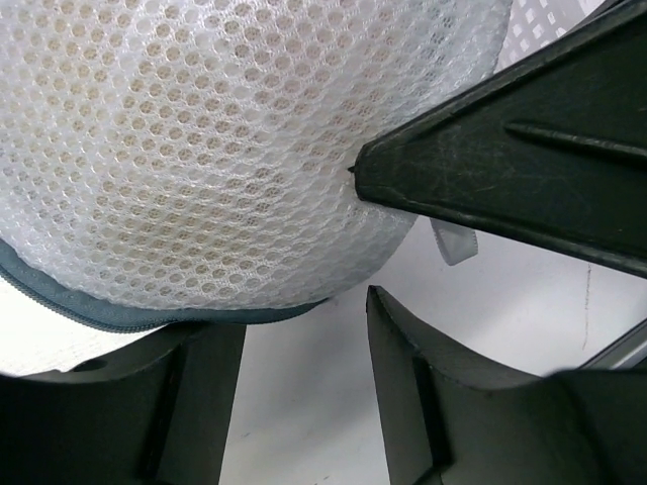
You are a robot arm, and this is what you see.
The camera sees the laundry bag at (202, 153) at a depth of 8 centimeters.
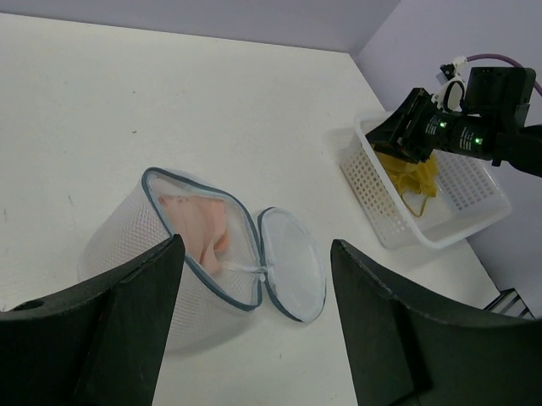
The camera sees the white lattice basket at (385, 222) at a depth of 57 centimeters.
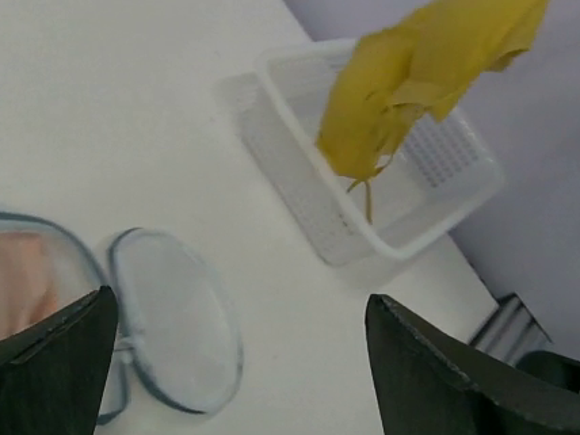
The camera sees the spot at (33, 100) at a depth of 49 centimeters.
